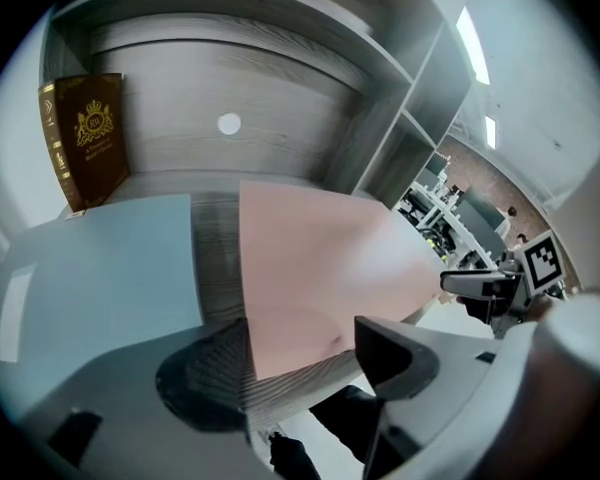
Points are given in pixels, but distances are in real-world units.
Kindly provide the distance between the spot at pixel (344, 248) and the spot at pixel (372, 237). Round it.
2 inches
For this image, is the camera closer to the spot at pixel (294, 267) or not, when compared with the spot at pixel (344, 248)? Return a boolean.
true
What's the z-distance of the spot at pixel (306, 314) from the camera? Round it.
4 inches
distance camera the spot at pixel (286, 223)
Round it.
5 inches
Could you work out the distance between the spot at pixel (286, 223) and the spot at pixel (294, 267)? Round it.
2 inches
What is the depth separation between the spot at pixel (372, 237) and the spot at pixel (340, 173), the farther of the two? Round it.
9 inches
